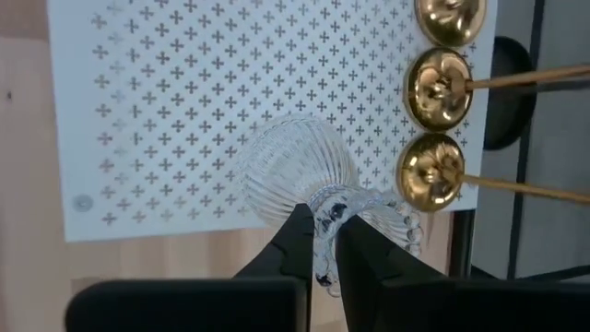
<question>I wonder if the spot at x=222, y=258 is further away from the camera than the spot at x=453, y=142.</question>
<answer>Yep</answer>
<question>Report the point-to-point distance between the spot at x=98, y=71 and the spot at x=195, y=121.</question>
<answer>Approx. 0.06 meters</answer>
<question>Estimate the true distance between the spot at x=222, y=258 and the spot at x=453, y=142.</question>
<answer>Approx. 0.26 meters</answer>
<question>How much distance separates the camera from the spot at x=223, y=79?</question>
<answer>Approx. 0.19 meters</answer>
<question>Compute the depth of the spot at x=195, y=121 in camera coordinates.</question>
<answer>Approx. 0.18 meters</answer>
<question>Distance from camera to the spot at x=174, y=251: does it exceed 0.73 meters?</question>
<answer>Nope</answer>
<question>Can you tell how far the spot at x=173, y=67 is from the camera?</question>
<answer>Approx. 0.18 meters</answer>
